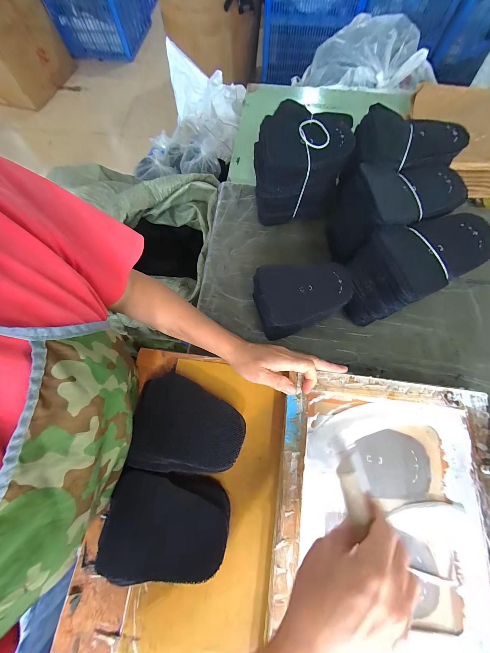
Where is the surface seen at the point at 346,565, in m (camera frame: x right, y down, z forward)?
(0.084, 0.197, 0.188)

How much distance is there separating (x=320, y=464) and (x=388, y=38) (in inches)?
49.72

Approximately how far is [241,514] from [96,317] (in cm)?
30.1

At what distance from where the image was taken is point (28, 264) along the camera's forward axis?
0.563 ft

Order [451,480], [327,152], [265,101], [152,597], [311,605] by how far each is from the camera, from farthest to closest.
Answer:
[265,101] > [327,152] > [451,480] > [152,597] > [311,605]

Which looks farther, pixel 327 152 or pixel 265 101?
pixel 265 101

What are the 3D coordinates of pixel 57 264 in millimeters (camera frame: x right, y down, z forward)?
(-158, -53, 192)

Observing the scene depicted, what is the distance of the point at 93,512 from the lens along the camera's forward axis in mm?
277

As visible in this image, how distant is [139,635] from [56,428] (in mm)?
296

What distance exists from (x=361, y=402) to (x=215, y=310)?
28.9 cm

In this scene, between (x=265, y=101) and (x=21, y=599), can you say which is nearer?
(x=21, y=599)

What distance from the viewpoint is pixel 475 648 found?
25.3 centimetres

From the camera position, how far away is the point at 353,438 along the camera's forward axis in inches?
12.48

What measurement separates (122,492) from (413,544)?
1.223 ft

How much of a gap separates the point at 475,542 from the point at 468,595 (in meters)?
0.06

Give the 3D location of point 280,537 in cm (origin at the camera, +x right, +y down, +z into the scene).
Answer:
(4.2, 24.9, 26.9)

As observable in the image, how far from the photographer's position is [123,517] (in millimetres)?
282

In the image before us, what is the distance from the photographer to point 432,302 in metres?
0.44

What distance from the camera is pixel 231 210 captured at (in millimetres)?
498

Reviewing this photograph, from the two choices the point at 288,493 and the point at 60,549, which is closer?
the point at 60,549

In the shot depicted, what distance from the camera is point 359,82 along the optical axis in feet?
2.40

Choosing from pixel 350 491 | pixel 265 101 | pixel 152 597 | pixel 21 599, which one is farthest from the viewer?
pixel 265 101

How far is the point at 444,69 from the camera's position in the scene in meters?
1.66
